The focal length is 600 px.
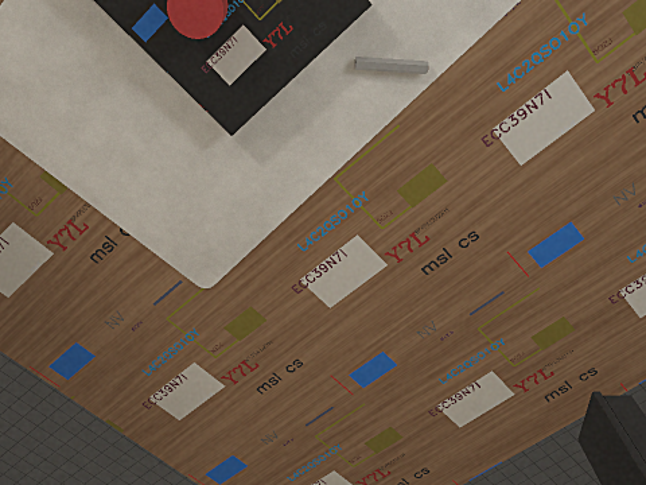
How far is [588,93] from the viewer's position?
1.363 ft

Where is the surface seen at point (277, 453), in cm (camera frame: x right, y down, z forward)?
(-4.4, 20.2, 57.3)

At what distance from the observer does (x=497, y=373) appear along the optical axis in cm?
53.4

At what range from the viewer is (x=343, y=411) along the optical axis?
55.0 centimetres

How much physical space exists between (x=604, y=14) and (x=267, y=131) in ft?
0.766

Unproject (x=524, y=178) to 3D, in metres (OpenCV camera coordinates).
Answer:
(0.148, -0.047, 0.444)

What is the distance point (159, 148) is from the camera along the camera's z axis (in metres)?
0.422

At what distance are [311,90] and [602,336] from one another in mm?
326

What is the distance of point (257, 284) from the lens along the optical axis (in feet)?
1.577

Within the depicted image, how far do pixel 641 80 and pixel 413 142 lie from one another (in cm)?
15.8

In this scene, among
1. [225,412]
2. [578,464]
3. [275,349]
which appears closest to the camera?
[275,349]

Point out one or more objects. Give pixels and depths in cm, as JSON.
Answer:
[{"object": "cylinder", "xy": [197, 16], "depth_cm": 34.2}]

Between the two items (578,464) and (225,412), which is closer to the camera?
(225,412)

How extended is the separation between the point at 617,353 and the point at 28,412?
156.8cm

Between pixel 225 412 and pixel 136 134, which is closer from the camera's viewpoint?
pixel 136 134

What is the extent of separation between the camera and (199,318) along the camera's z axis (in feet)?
1.622

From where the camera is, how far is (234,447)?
56.8 centimetres

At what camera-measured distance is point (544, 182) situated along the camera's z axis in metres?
0.446
